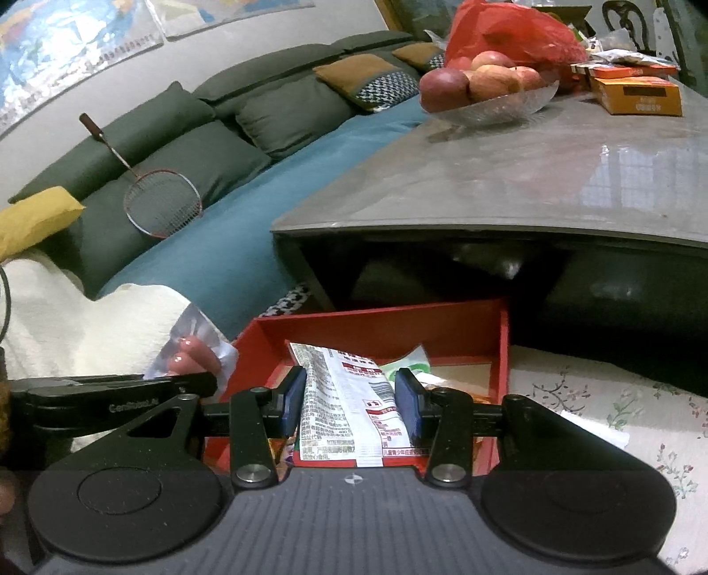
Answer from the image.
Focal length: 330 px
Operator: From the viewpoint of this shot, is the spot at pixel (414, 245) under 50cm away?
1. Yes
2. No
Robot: 1. Yes
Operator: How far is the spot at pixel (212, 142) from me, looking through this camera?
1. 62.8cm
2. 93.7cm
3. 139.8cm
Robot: 2. 93.7cm
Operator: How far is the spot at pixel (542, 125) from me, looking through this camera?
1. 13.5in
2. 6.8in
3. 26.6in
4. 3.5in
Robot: 1. 13.5in
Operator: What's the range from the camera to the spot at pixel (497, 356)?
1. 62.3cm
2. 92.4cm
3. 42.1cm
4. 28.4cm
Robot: 4. 28.4cm
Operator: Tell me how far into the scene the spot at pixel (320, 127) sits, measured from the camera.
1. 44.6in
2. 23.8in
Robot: 1. 44.6in
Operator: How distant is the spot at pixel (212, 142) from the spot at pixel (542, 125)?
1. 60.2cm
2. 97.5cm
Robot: 2. 97.5cm
